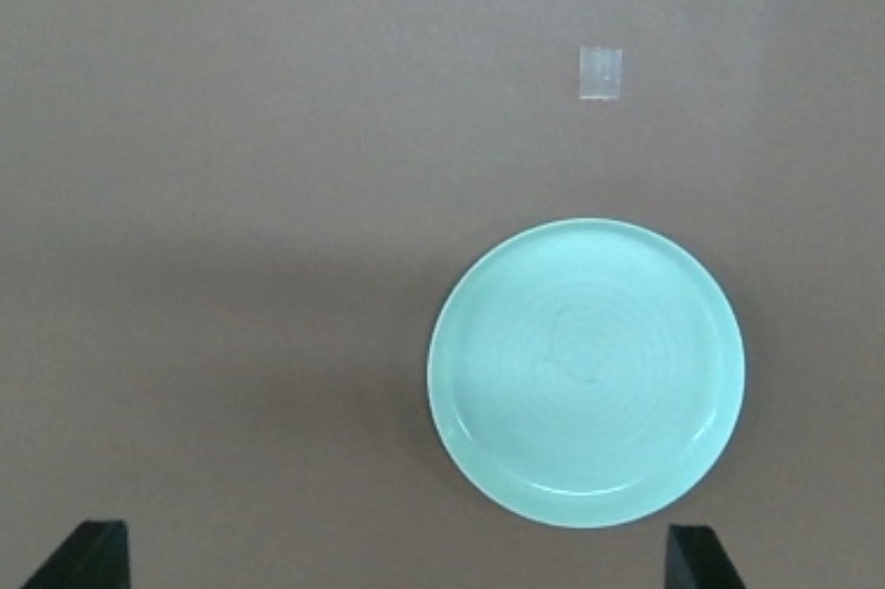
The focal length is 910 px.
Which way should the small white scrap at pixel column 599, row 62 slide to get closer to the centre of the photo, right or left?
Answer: left
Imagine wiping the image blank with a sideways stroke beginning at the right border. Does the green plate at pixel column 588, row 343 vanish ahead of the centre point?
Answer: yes
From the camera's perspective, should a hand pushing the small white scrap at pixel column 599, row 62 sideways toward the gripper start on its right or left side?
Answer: right
